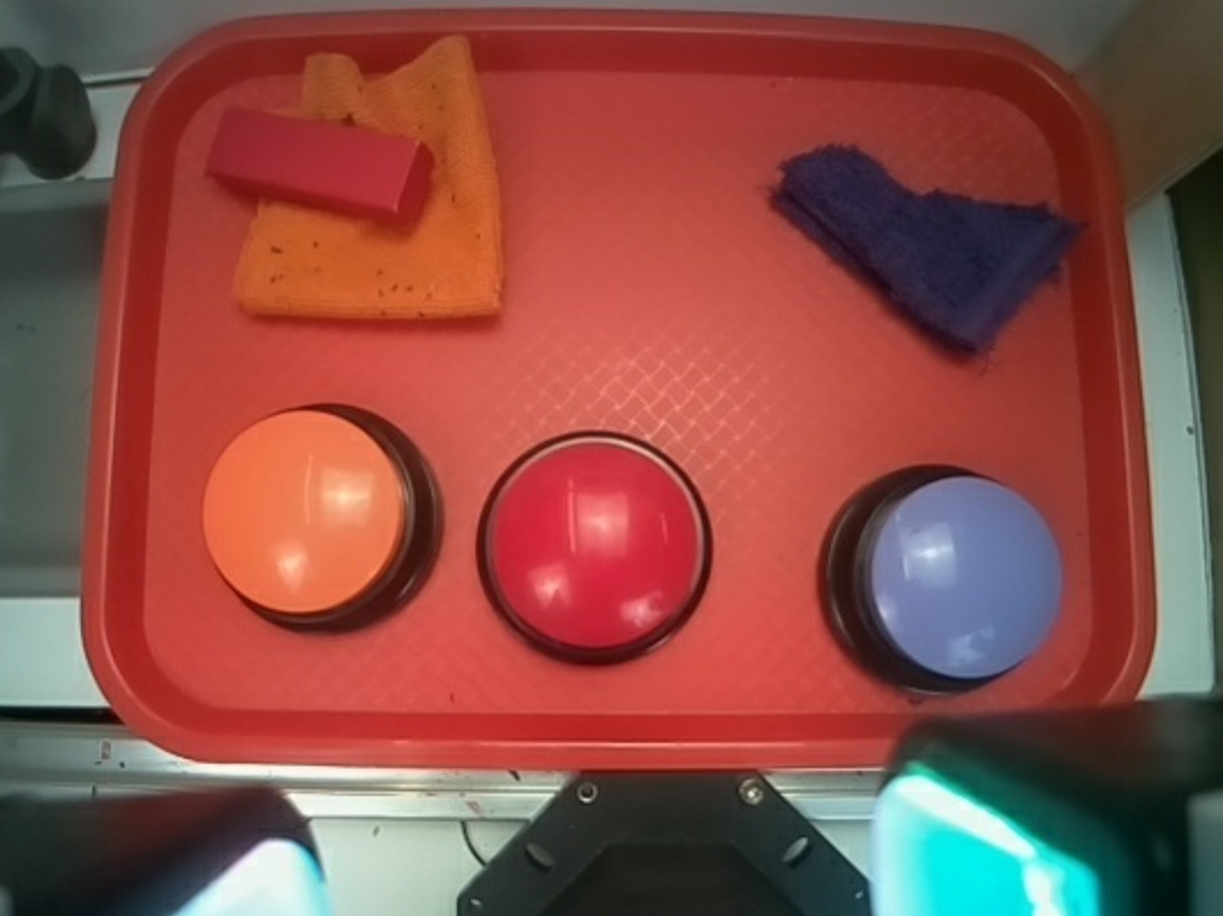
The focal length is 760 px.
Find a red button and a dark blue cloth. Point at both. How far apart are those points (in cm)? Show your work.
Red button: pixel (591, 543), depth ≈ 25.5 cm
Dark blue cloth: pixel (935, 248), depth ≈ 27.9 cm
Difference across the image ≈ 17.0 cm
Depth difference = 27.9 − 25.5 = 2.4 cm
Straight-line distance = √(difference across the image² + depth difference²) = √(17.0² + 2.4²) = 17.2 cm
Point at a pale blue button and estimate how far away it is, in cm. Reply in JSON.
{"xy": [961, 577], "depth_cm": 25.4}
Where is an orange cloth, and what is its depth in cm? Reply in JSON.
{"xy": [381, 229], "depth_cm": 28.5}
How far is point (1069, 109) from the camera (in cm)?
28.6
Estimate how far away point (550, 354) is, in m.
0.292
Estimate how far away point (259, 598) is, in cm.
25.4
